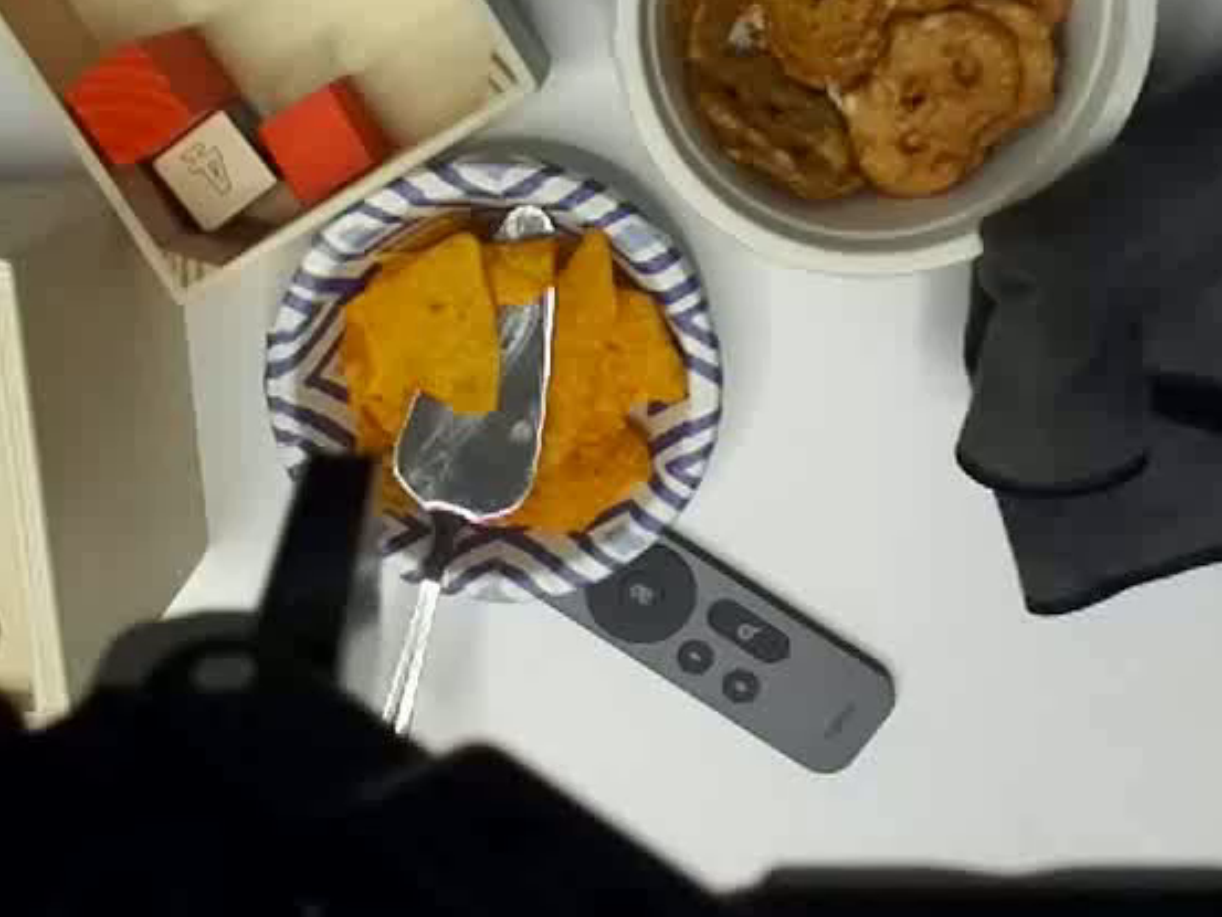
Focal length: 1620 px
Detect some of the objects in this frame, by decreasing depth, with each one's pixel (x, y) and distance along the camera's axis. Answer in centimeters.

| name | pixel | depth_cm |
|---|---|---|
| gray remote control | [694, 622] | 57.5 |
| patterned paper bowl | [310, 409] | 54.8 |
| metal spoon | [465, 471] | 54.7 |
| orange tortilla chip | [429, 323] | 53.4 |
| orange tortilla chip | [650, 365] | 52.6 |
| orange tortilla chip | [520, 272] | 51.9 |
| red wooden block | [328, 138] | 51.7 |
| red wooden block | [144, 93] | 49.6 |
| brown cookie | [938, 96] | 49.4 |

